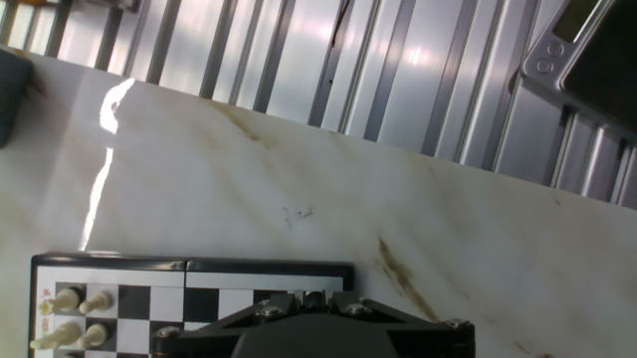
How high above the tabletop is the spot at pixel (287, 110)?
0 cm
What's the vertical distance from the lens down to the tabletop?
30 cm
